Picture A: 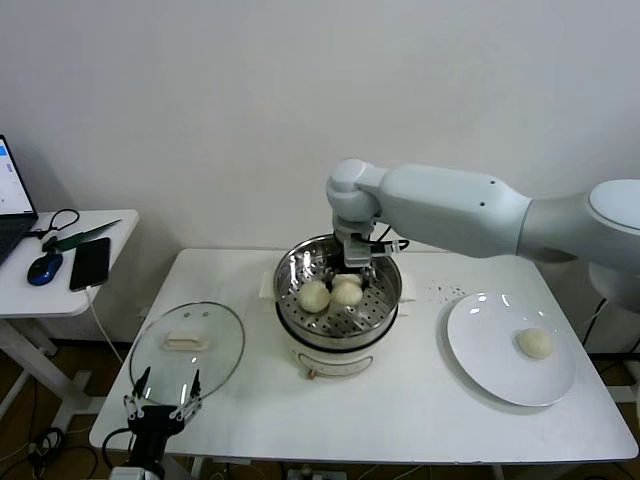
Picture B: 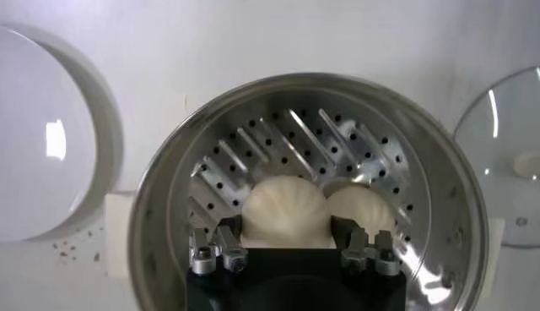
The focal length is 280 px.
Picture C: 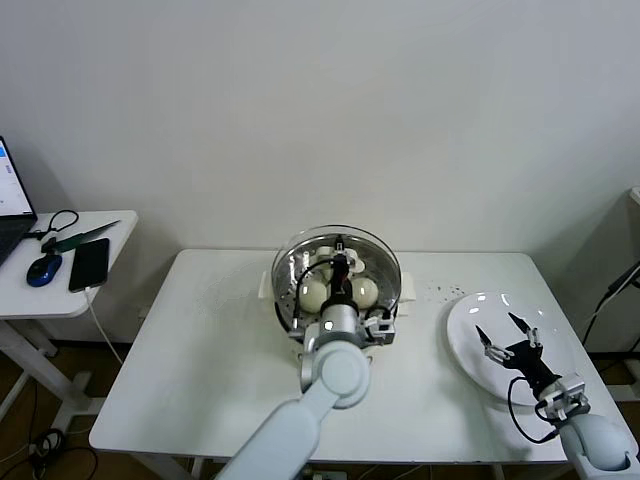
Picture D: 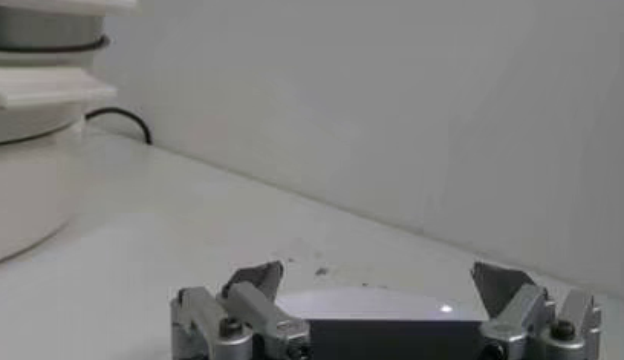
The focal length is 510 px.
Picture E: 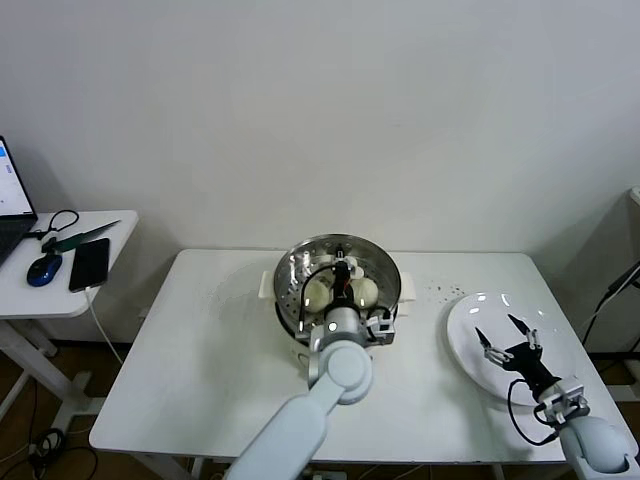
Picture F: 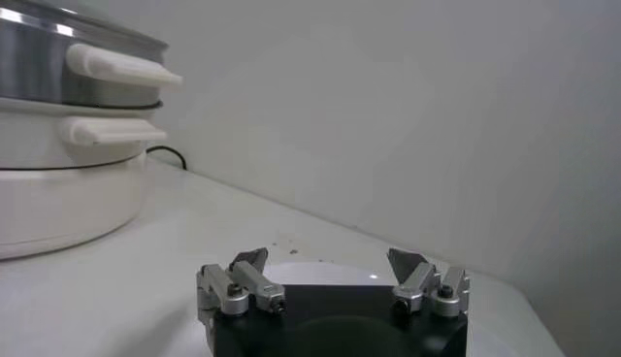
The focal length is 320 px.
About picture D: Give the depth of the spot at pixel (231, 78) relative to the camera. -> The spot at pixel (231, 78) lies at roughly 600 millimetres from the camera.
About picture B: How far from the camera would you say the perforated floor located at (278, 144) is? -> The perforated floor located at (278, 144) has a depth from the camera of 283 millimetres.
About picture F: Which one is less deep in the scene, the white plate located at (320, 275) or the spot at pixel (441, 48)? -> Comparing how far the white plate located at (320, 275) and the spot at pixel (441, 48) are from the camera, the nearer is the white plate located at (320, 275).
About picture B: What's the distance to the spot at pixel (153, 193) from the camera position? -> Measured from the camera, the spot at pixel (153, 193) is 238 millimetres away.
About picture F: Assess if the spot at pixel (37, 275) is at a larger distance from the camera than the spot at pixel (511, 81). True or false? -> false
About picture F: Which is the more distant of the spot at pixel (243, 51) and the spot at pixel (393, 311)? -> Of the spot at pixel (243, 51) and the spot at pixel (393, 311), the one sitting further away is the spot at pixel (243, 51).
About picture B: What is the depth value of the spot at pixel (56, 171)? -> The camera is separated from the spot at pixel (56, 171) by 430 millimetres.
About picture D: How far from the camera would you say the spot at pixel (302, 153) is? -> Relative to the camera, the spot at pixel (302, 153) sits at a depth of 590 millimetres.
